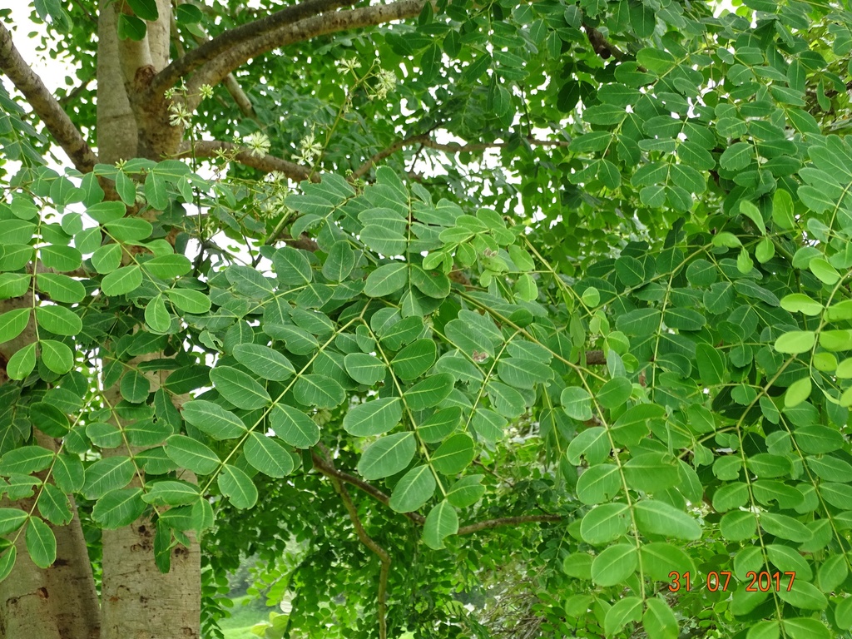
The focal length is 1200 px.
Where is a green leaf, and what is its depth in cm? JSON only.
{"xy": [666, 521], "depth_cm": 64.4}
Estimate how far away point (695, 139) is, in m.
0.910
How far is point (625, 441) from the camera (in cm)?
70.0
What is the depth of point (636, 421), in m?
0.695
